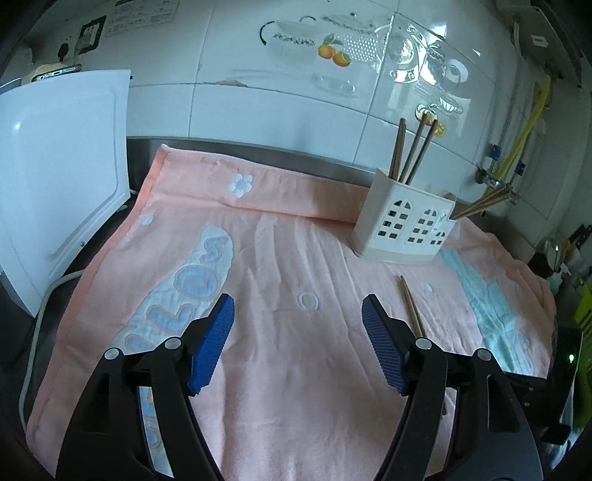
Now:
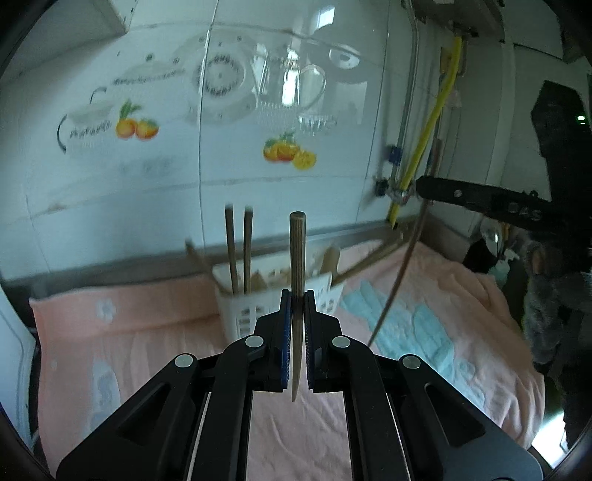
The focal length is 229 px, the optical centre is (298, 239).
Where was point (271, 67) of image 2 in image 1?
[428, 56]
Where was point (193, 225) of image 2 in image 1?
[351, 143]
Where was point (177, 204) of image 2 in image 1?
[346, 122]
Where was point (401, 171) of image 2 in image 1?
[497, 167]
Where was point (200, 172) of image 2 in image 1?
[370, 106]
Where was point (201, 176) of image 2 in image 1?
[370, 108]
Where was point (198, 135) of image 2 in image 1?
[376, 80]
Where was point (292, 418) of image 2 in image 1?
[405, 314]
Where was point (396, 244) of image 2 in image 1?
[497, 199]
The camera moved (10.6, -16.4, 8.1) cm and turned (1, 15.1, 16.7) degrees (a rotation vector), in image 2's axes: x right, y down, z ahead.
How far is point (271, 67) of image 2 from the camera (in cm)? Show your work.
In image 1: (428, 56)
Lens distortion: too large to triangulate
Depth by eye ≈ 26.5 cm
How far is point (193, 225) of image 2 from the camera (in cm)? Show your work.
In image 1: (351, 143)
Lens distortion: too large to triangulate
Depth by eye ≈ 33.8 cm
